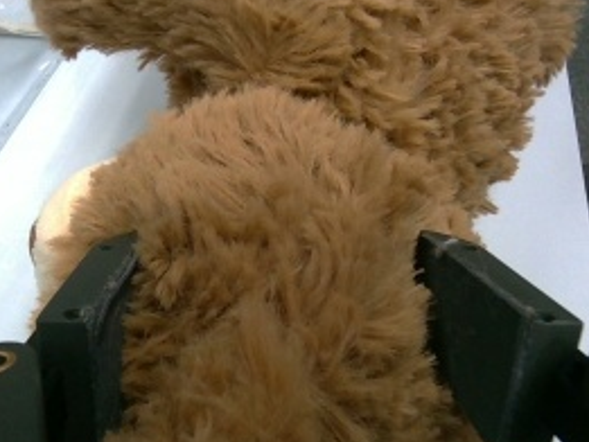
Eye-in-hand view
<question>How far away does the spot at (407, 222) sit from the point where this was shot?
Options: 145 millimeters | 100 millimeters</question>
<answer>100 millimeters</answer>
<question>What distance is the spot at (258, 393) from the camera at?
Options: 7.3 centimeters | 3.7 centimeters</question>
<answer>7.3 centimeters</answer>
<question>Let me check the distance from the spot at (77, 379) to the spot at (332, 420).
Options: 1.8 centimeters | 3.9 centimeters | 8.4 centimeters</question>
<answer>3.9 centimeters</answer>
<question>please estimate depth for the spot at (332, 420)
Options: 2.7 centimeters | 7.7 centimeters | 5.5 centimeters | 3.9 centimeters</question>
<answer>7.7 centimeters</answer>
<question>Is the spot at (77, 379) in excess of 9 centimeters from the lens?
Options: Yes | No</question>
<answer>No</answer>
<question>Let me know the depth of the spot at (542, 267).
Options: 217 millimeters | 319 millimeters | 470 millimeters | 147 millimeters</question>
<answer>217 millimeters</answer>
